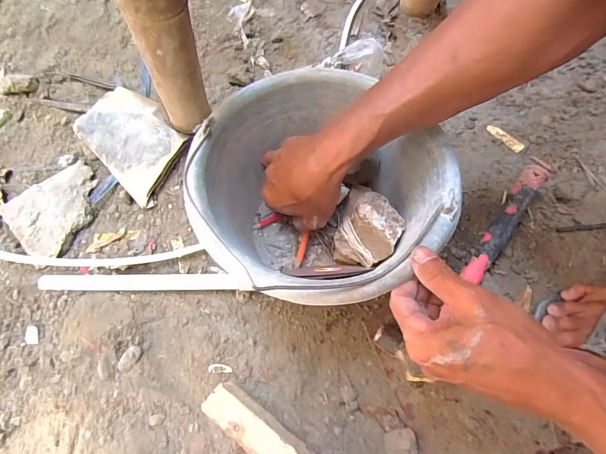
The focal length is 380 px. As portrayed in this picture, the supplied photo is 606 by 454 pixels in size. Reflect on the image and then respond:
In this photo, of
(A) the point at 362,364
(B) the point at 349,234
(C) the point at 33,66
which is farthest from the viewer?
(C) the point at 33,66

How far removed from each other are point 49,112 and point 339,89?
18.35 inches

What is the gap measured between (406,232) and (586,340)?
0.805 ft

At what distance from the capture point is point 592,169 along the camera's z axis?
21.13 inches

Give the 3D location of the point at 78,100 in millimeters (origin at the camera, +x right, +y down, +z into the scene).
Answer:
(-354, -199, 601)

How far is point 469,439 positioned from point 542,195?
333mm

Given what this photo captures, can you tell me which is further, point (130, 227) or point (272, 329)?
point (130, 227)

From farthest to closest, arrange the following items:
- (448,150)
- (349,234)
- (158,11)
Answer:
(349,234), (448,150), (158,11)

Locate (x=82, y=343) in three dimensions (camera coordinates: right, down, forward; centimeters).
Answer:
(-27.6, 14.6, 47.6)

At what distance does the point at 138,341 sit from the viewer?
0.480m

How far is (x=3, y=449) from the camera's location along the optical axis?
44.9cm

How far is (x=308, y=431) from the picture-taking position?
0.446m

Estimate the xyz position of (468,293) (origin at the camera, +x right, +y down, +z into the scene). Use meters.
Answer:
(0.120, 0.048, 0.275)

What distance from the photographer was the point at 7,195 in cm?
55.4

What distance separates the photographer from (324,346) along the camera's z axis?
0.480 meters

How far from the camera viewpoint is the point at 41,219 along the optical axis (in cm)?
52.7

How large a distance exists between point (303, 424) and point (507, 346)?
0.948ft

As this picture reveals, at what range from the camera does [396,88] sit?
0.317 m

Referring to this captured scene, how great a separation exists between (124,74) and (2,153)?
0.218 m

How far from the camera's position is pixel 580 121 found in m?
0.559

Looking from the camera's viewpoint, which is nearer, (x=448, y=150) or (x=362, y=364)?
(x=448, y=150)

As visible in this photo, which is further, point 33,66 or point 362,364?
point 33,66

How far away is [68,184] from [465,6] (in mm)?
540
